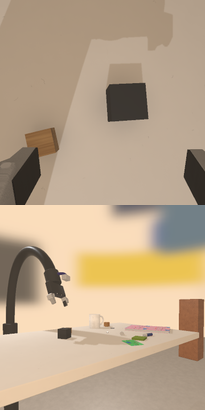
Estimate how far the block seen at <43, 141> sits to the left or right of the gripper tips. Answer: left: 0.079 m
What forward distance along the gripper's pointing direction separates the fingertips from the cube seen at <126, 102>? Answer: 0.119 m
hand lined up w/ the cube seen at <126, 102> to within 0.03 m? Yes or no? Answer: yes
